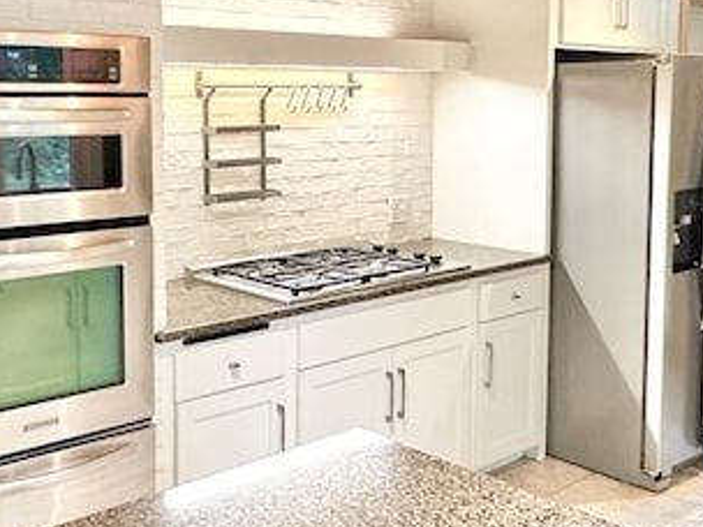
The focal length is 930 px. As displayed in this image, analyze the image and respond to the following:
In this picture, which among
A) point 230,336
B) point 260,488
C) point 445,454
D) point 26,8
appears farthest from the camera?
point 445,454

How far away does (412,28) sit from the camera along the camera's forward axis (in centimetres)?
433

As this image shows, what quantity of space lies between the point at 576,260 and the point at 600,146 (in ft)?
1.70

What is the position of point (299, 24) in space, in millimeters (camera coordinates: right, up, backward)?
(-223, 1024, -3909)

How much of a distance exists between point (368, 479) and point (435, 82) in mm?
3046

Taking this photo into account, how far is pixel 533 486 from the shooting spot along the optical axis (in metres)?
4.06

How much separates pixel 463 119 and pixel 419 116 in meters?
0.22

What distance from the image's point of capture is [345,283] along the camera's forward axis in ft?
11.3

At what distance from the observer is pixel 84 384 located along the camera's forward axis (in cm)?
272

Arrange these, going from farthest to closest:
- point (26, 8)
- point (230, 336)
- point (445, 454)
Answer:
point (445, 454), point (230, 336), point (26, 8)

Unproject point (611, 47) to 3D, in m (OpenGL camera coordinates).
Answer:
(1.20, 1.00, -4.28)

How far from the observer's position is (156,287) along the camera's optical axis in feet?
9.41

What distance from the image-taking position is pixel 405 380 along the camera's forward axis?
12.0 ft

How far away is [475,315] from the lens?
389 cm

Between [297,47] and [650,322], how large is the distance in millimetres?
1855

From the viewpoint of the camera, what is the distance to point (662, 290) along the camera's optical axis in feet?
12.8

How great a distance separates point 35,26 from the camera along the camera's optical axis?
8.19 feet

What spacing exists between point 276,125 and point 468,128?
3.36 ft

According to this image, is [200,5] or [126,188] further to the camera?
[200,5]

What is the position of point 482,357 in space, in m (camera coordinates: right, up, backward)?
(0.54, -0.38, -3.95)

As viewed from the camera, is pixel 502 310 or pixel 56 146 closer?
pixel 56 146

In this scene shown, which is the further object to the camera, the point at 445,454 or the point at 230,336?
the point at 445,454

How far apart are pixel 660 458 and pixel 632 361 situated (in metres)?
0.41
